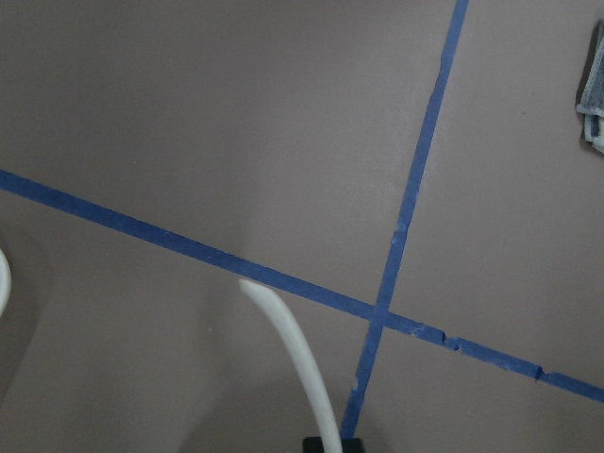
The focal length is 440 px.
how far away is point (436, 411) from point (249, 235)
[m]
0.16 m.

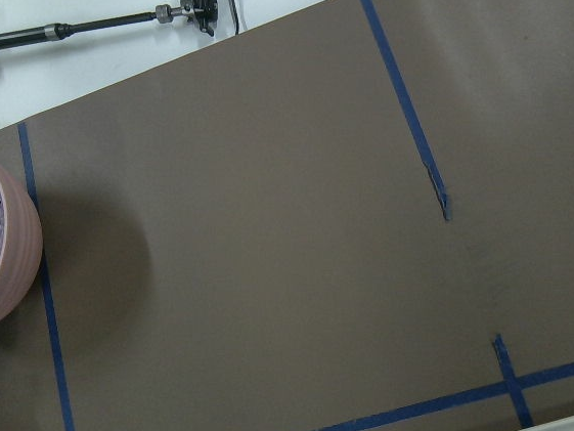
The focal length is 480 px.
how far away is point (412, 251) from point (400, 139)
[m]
0.10 m.

